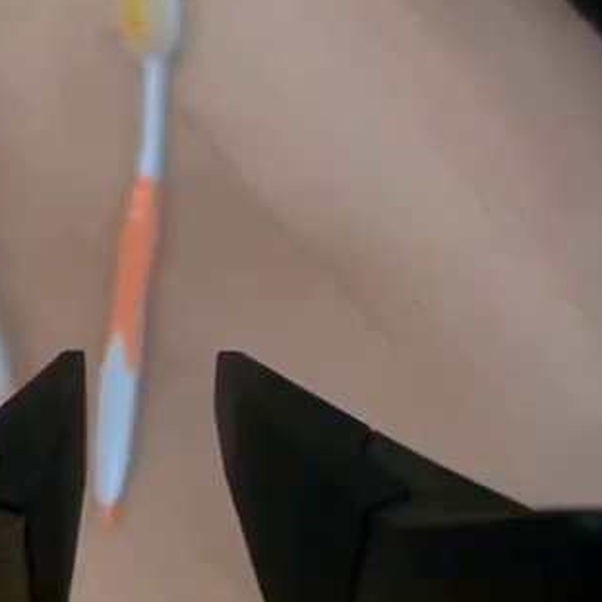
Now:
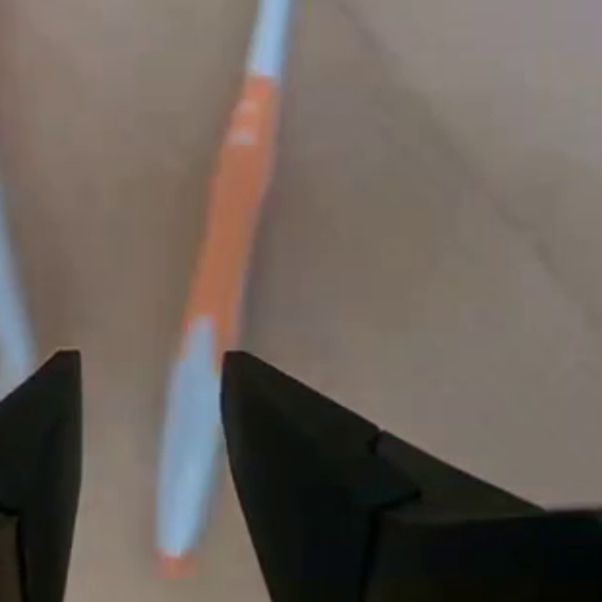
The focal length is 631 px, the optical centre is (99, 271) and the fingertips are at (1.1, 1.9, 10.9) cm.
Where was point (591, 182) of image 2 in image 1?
[376, 238]
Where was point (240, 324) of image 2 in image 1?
[144, 338]
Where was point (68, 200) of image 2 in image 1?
[25, 257]
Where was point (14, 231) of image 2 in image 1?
out of view
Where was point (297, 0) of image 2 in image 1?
[167, 128]
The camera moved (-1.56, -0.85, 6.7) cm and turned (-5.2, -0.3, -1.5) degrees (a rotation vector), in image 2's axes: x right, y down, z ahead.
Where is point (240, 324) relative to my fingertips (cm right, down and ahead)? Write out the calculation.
Same point in image 1: (144, 338)
Lens distortion: small
Without the rotation = (144, 338) rotated by (5.2, 0.3, 1.5) degrees = (146, 282)
Shift in x = 146 − 240 = -94 px
Pixels from centre = 146 − 99 = 47 px
Depth = (focal length × move right − pixels from centre × move ahead) ÷ shift = (631 × (-1.56) − 47 × 6.7) ÷ (-94) = (-984.36 − 314.9) ÷ (-94) = -1299.26 ÷ (-94) = 13.8 cm
Right of the camera = (x − centre x) × depth ÷ focal length = (240 − 99) × 13.8 ÷ 631 = 3.1 cm
Down from the camera = (y − centre y) × depth ÷ focal length = (324 − 271) × 13.8 ÷ 631 = 1.2 cm
Offset = (right, down, depth) − fingertips = (3.1, 1.2, 13.8) − (1.1, 1.9, 10.9) = (2.0, -0.7, 2.9) cm
If I closed now, would that point be between the fingertips? no
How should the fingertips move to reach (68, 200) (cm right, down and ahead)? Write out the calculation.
Same point in image 1: (25, 257)
Lens distortion: small
Without the rotation = (25, 257) rotated by (5.2, 0.3, 1.5) degrees = (29, 198)
Shift in x = 29 − 68 = -39 px
Pixels from centre = 29 − 99 = -70 px
Depth = (focal length × move right − pixels from centre × move ahead) ÷ shift = (631 × (-1.56) − (-70) × 6.7) ÷ (-39) = (-984.36 − (-469)) ÷ (-39) = -515.36 ÷ (-39) = 13.2 cm
Right of the camera = (x − centre x) × depth ÷ focal length = (68 − 99) × 13.2 ÷ 631 = -0.6 cm
Down from the camera = (y − centre y) × depth ÷ focal length = (200 − 271) × 13.2 ÷ 631 = -1.5 cm
Offset = (right, down, depth) − fingertips = (-0.6, -1.5, 13.2) − (1.1, 1.9, 10.9) = (-1.7, -3.4, 2.3) cm
If I closed now, would that point be between the fingertips? no
